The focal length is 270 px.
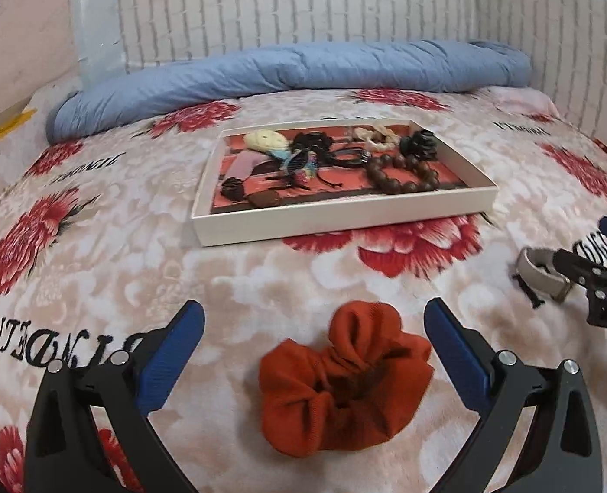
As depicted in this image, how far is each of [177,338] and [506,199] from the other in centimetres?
38.5

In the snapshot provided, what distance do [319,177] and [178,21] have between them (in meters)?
1.15

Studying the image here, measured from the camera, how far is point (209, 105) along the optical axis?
0.66 meters

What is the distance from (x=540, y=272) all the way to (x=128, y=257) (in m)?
0.40

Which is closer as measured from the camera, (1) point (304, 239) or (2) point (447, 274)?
(2) point (447, 274)

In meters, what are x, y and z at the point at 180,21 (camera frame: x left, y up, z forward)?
(0.560, 0.971, 0.765)

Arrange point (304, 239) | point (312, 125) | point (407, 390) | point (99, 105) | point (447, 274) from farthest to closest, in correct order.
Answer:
1. point (99, 105)
2. point (312, 125)
3. point (304, 239)
4. point (447, 274)
5. point (407, 390)

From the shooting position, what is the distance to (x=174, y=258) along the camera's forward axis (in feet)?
0.76

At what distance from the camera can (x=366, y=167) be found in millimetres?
320

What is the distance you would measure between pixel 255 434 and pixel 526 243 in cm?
31.3

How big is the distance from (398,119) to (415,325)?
37.6 centimetres

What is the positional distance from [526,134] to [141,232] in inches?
33.32

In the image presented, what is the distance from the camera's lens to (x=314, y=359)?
0.13 metres

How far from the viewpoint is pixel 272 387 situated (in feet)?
0.39

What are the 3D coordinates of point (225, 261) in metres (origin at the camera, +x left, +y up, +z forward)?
(0.069, -0.014, 0.230)

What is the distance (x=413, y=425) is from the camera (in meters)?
0.12

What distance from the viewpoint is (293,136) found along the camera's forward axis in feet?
1.33

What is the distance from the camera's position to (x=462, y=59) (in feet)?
2.17

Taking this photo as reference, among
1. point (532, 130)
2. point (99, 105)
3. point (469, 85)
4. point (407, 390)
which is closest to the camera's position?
point (407, 390)

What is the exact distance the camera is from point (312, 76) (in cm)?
69.4

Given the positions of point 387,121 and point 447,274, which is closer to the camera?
point 447,274

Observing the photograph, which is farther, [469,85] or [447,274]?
[469,85]

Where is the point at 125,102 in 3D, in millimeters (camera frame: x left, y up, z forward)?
(585, 449, 630)
